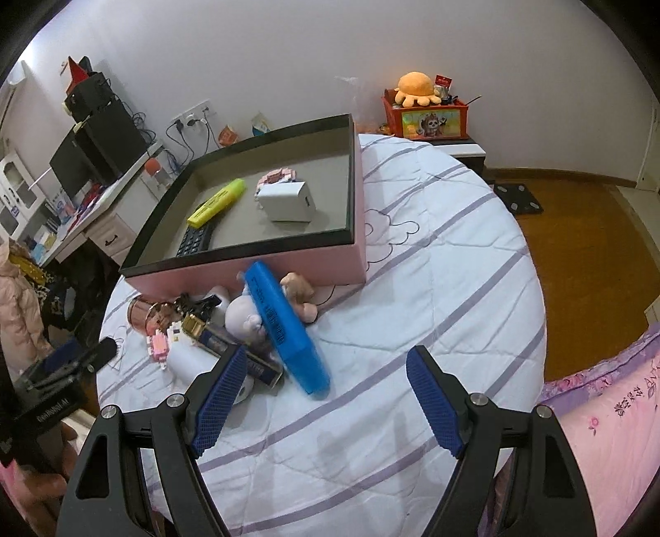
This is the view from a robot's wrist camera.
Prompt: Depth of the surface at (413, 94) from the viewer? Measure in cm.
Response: 74.7 centimetres

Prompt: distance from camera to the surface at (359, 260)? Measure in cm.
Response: 18.4 centimetres

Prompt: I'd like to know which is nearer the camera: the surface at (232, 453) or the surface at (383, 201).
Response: the surface at (232, 453)

